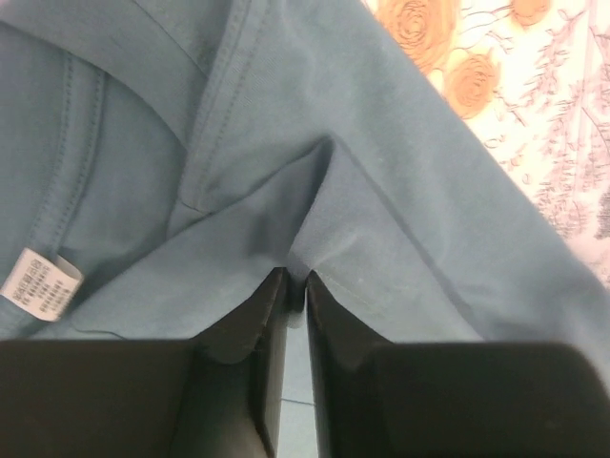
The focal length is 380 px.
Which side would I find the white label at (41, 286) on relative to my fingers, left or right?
Left.
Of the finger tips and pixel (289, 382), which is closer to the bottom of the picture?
Pixel (289, 382).
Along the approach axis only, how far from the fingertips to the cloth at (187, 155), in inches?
Approx. 0.9 inches.
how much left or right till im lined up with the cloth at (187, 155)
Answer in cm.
Left by 3.8 centimetres.
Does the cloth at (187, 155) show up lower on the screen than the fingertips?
No.
